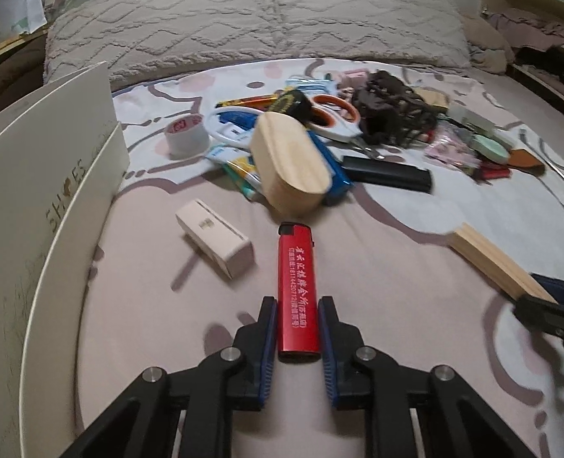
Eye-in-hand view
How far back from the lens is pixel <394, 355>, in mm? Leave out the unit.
102
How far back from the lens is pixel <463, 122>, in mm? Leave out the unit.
221
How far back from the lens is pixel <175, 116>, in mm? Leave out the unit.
296
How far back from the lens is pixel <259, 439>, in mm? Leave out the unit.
80
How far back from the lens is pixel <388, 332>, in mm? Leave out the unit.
110
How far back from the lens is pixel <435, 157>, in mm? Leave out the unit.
210
